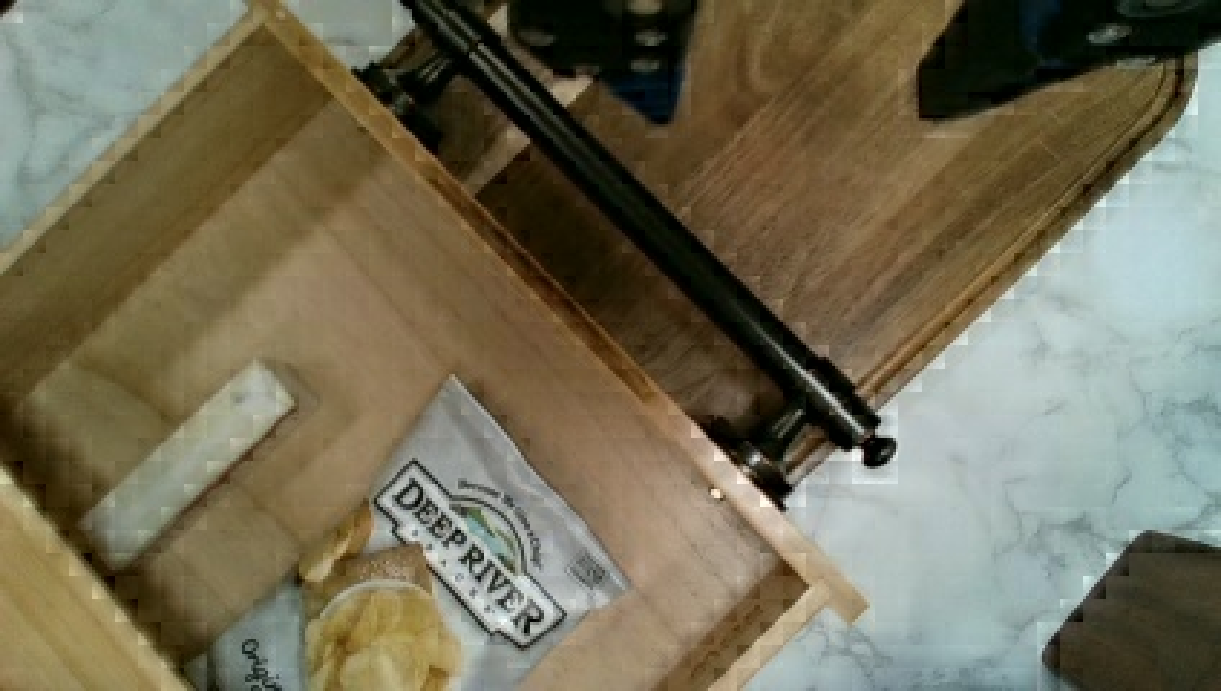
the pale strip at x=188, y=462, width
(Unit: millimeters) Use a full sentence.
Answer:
The real-world width of the pale strip at x=188, y=462 is close to 31 millimeters.
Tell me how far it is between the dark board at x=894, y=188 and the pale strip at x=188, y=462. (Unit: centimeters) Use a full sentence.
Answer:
From the dark board at x=894, y=188 to the pale strip at x=188, y=462 it is 36.5 centimeters.
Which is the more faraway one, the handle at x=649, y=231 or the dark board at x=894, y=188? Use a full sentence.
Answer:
Of the handle at x=649, y=231 and the dark board at x=894, y=188, the camera is farther from the dark board.
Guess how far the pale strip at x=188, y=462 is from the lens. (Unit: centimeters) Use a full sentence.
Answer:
Looking through the camera, the pale strip at x=188, y=462 is about 40.9 centimeters away.
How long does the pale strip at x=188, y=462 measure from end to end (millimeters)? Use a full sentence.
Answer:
The longest visible dimension of the pale strip at x=188, y=462 is 115 millimeters.
